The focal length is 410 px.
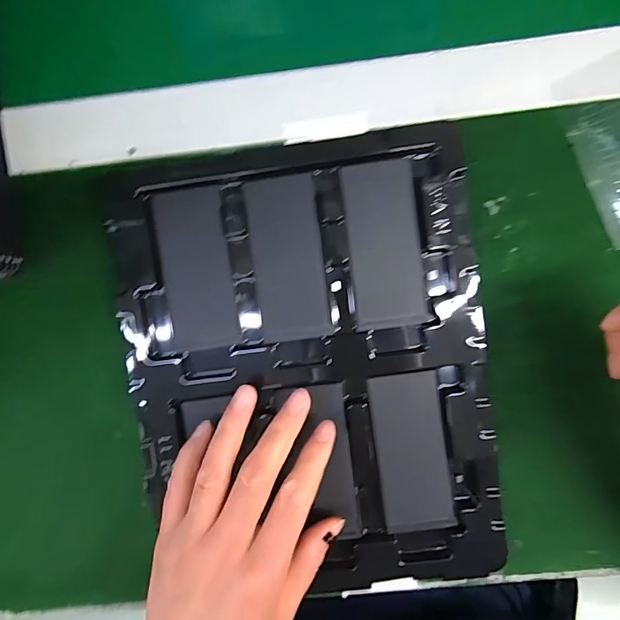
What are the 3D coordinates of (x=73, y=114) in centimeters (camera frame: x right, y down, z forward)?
(-14.9, -12.3, 26.0)

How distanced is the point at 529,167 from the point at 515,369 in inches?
4.92

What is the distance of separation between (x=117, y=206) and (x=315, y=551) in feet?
0.781

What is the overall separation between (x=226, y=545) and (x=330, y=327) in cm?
13.1

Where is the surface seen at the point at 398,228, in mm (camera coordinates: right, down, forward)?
(54, -49, 250)

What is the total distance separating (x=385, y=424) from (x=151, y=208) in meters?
0.197

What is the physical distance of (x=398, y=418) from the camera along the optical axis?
0.257m

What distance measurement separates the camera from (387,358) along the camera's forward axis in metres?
0.258

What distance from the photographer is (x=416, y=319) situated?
25.4 centimetres

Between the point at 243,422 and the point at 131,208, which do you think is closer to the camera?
the point at 243,422

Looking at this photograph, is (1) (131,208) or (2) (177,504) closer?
(2) (177,504)

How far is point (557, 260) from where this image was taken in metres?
0.252

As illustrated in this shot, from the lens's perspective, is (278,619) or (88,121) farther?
(88,121)

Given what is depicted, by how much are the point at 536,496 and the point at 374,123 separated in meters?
0.260

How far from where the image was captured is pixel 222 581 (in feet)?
0.673

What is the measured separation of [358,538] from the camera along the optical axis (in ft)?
0.862

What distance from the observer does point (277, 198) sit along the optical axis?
0.251 meters

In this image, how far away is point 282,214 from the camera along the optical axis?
0.252m

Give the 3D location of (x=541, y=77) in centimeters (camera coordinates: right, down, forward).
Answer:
(13.8, -13.8, 24.6)

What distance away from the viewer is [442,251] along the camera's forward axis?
247 mm

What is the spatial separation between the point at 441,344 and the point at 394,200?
9.2 centimetres
